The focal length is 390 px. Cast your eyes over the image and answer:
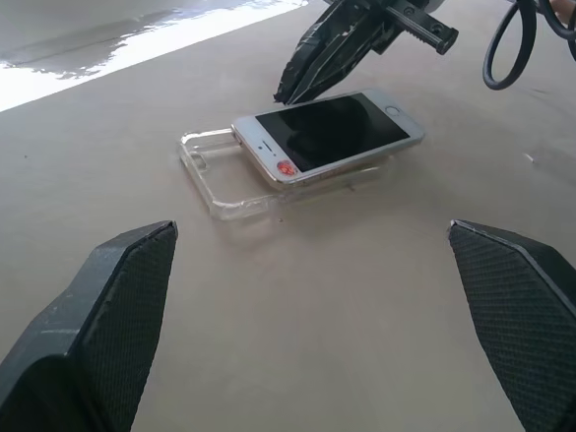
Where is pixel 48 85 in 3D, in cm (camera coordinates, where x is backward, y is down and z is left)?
(-23.4, -8.2, 14.9)

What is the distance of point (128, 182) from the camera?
196 mm

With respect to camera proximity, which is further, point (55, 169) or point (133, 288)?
point (55, 169)

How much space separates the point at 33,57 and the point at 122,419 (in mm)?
269

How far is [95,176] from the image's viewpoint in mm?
194

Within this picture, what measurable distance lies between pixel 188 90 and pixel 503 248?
0.741 ft

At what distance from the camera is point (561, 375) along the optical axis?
6.3cm

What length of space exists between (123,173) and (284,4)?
258mm

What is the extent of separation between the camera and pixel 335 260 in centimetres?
18.9

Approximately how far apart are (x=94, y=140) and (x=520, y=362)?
0.706 feet

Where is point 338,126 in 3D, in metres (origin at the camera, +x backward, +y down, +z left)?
(-0.239, -0.055, -0.031)

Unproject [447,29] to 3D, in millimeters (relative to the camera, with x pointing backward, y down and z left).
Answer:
(-219, -106, -90)

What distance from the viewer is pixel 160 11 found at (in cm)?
31.8

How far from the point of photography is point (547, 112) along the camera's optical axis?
339 millimetres

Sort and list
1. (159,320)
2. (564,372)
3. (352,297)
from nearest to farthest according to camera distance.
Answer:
1. (564,372)
2. (159,320)
3. (352,297)

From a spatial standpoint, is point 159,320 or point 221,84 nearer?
point 159,320

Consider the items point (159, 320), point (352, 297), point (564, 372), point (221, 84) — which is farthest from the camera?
point (221, 84)

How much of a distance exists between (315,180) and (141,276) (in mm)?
151

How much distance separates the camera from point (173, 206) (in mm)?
192

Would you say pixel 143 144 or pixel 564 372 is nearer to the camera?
pixel 564 372

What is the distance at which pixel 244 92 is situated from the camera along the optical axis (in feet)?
0.868

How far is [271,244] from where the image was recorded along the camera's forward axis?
18.7cm

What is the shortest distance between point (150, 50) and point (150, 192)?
0.465 feet
